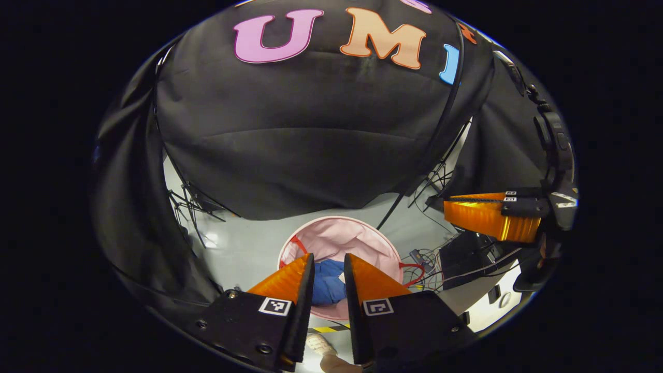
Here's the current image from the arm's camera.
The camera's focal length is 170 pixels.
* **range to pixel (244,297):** 6.1 centimetres
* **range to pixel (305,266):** 11.8 centimetres
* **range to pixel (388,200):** 86.0 centimetres
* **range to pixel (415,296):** 6.3 centimetres
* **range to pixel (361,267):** 11.6 centimetres
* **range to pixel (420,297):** 6.2 centimetres
